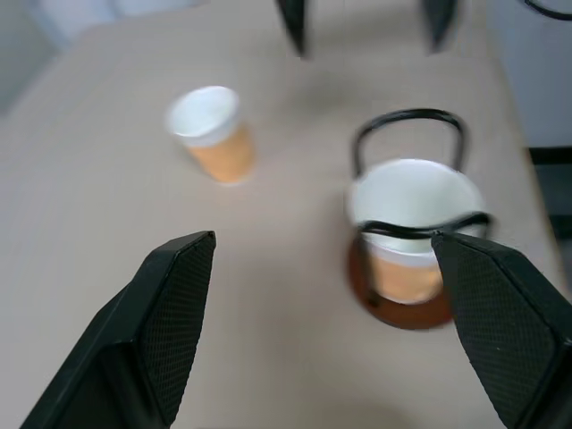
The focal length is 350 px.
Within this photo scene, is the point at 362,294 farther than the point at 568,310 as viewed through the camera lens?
Yes

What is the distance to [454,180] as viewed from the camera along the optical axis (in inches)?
8.34

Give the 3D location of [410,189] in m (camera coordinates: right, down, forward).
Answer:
(0.080, -0.017, 0.227)

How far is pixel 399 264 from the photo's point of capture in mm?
204

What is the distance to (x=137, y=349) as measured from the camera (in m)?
0.059

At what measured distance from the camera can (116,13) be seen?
0.799 meters

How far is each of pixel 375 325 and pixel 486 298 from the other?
203 millimetres

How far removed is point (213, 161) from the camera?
35.6 centimetres

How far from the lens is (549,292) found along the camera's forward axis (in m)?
0.065

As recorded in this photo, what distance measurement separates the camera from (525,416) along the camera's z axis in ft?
0.212

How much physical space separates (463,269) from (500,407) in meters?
0.030

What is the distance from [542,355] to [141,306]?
0.235 feet

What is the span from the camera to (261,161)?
394 mm

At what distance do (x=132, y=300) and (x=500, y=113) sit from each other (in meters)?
0.389

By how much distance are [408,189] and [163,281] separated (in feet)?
0.629

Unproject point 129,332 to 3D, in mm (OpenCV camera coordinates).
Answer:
(-26, 20, 59)

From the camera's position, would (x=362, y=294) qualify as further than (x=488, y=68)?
No

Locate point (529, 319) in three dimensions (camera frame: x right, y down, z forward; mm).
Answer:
(45, 19, 64)

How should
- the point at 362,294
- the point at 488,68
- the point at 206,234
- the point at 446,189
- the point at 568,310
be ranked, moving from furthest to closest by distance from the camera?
the point at 488,68 → the point at 362,294 → the point at 446,189 → the point at 206,234 → the point at 568,310

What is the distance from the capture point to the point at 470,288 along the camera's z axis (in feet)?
0.273

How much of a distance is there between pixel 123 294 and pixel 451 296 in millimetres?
79

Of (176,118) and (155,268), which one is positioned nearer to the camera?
(155,268)

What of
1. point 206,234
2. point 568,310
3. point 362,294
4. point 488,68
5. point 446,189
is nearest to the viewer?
point 568,310
